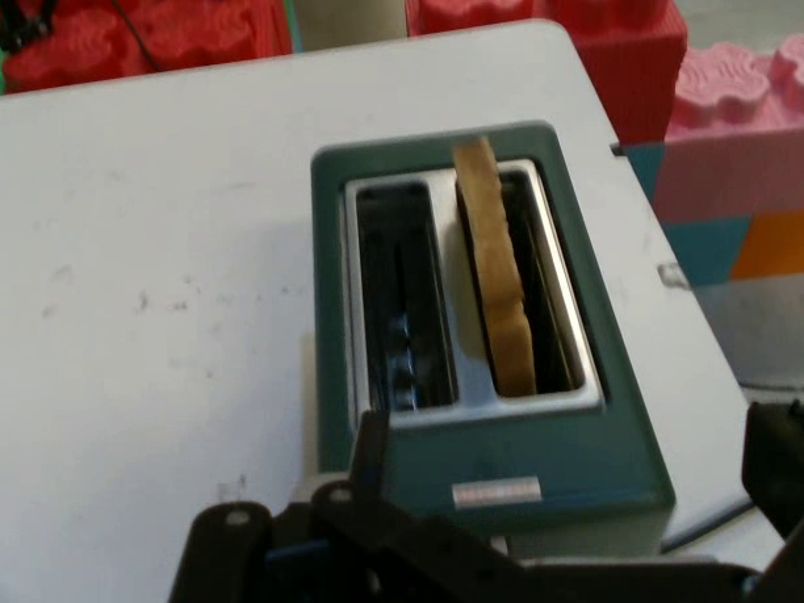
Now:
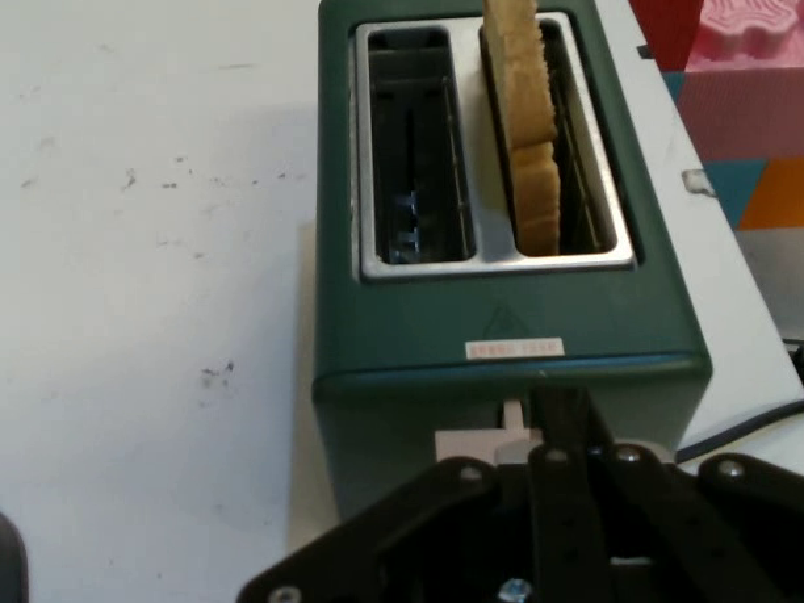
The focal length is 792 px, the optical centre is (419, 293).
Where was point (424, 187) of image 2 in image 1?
[415, 308]
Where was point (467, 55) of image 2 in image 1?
[445, 205]
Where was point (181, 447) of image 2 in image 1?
hidden
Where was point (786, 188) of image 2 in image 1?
[773, 241]
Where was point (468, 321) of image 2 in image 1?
[453, 465]
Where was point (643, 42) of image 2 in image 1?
[614, 139]
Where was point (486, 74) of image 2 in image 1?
[463, 225]
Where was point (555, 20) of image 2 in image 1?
[522, 167]
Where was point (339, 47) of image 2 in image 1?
[330, 203]
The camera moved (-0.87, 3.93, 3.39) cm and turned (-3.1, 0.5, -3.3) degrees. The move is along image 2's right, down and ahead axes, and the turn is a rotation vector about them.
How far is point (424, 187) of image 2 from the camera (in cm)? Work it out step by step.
In image 1: (415, 308)
Lens distortion: small
Without the rotation = (415, 308) rotated by (3.1, -0.5, 3.3) degrees = (408, 265)
Parallax in y = 265 − 187 = 78 px
Pixels from centre = 265 − 293 = -28 px
Depth = (focal length × move down − pixels from centre × move ahead) / parallax = (792 × 3.93 − (-28) × 3.39) / 78 = (3112.56 − (-94.92)) / 78 = 3207.48 / 78 = 41.1 cm
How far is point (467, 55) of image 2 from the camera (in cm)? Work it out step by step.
In image 1: (445, 205)
Lens distortion: small
Without the rotation = (445, 205) rotated by (3.1, -0.5, 3.3) degrees = (445, 163)
Parallax in y = 163 − 55 = 108 px
Pixels from centre = 163 − 293 = -130 px
Depth = (focal length × move down − pixels from centre × move ahead) / parallax = (792 × 3.93 − (-130) × 3.39) / 108 = (3112.56 − (-440.7)) / 108 = 3553.26 / 108 = 32.9 cm
